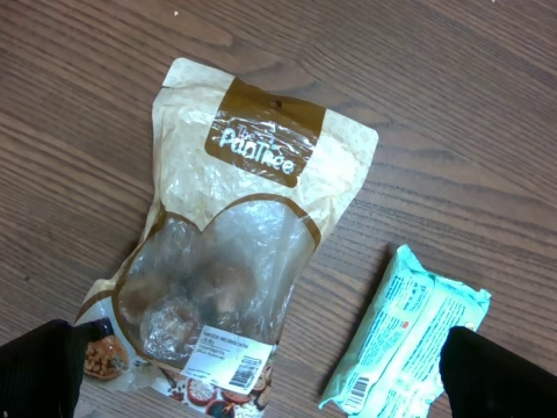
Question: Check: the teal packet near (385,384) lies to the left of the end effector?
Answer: No.

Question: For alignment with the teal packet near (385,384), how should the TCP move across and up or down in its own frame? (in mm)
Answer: right: 89, then down: 154

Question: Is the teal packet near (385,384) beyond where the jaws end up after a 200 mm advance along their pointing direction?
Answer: No.

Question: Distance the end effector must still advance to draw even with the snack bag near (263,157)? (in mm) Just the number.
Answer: 172

